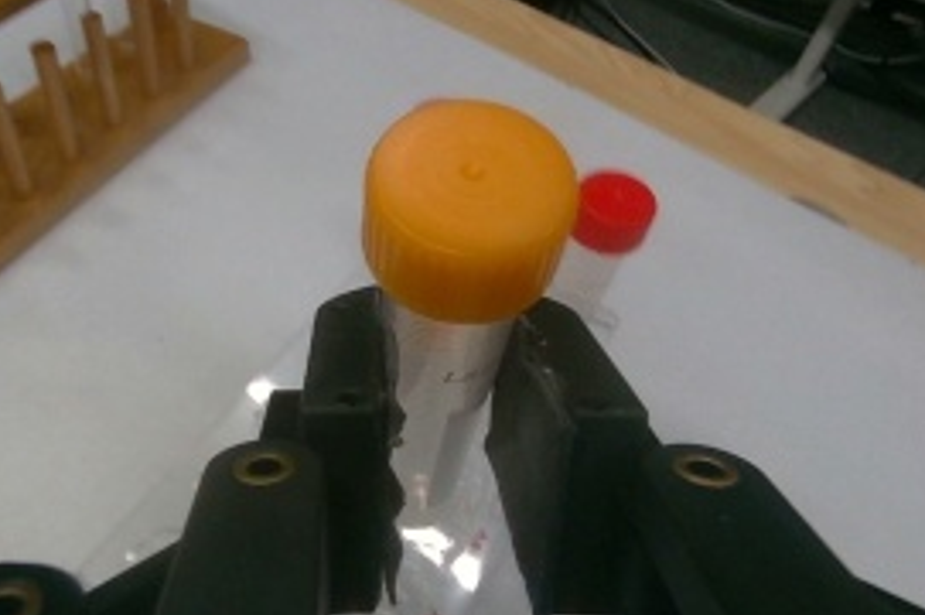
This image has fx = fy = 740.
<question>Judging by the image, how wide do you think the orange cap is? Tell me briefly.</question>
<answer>Looks like 0.7 inches.</answer>
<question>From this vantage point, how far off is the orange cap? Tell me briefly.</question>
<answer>Around 2.5 inches.</answer>
